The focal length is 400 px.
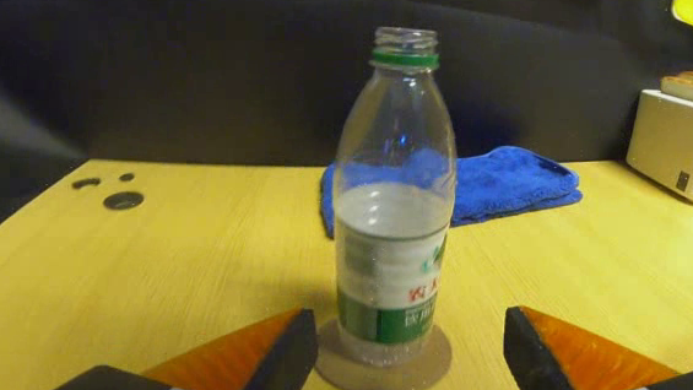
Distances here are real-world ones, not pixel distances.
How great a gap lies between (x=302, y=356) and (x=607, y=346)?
0.086 m

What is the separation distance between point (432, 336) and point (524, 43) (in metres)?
0.188

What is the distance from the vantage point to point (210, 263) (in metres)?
0.160

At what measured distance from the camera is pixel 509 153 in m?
0.243

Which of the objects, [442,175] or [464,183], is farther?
[464,183]

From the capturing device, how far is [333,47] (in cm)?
19.4

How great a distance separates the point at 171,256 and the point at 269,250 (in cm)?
4.5

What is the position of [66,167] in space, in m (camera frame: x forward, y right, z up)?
(0.221, -0.194, 0.011)

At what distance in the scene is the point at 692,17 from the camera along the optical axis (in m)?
0.178

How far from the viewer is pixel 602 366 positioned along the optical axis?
0.246 ft

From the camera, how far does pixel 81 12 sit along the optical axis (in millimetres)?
162

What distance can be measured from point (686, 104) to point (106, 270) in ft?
1.129

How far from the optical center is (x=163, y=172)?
22.9 centimetres

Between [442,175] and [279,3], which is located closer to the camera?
[442,175]

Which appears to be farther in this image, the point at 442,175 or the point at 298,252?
the point at 298,252

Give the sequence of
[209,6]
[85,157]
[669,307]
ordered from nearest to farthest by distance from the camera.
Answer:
[669,307] → [209,6] → [85,157]

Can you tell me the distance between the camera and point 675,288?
13.1 centimetres

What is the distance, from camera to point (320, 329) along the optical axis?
131 mm

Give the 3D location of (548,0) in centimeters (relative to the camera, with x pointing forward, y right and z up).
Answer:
(17.8, 11.6, 12.6)

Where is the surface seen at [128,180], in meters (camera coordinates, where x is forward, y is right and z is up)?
(0.215, -0.134, 0.004)

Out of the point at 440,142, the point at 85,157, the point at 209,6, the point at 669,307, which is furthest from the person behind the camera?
the point at 85,157

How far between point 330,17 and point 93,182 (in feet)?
0.594

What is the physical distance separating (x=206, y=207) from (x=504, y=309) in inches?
6.00
